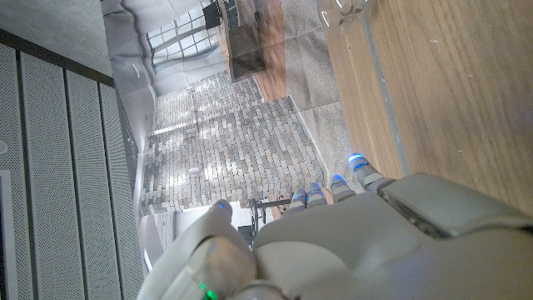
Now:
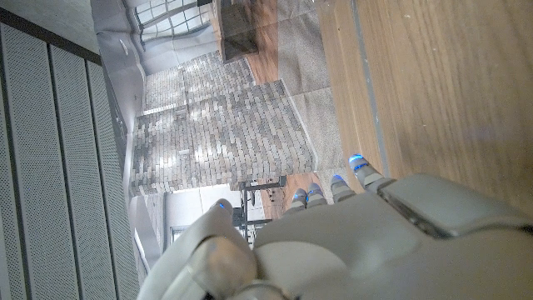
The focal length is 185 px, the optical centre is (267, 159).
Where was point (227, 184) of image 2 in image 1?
[237, 202]
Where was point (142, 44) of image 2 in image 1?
[153, 67]
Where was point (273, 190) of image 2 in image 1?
[284, 207]
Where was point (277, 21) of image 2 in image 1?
[284, 40]
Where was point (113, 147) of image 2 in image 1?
[123, 164]
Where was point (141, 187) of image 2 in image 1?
[151, 206]
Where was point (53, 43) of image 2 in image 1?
[69, 69]
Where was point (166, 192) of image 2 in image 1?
[176, 210]
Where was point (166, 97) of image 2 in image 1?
[176, 117]
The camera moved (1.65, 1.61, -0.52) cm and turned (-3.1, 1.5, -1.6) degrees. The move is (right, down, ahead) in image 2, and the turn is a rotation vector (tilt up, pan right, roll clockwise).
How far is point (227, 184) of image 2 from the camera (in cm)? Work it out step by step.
In image 1: (237, 202)
Lens distortion: small
With the camera's turn undone = (237, 202) rotated by (3.1, -1.5, 1.6) degrees = (231, 191)
Disparity in y = 191 - 184 = 7 px, too small to triangulate
Depth: about 63.8 cm
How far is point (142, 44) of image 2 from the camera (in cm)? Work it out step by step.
In image 1: (153, 67)
Lens distortion: small, but non-square pixels can throw off triangulation
Depth: about 68.3 cm
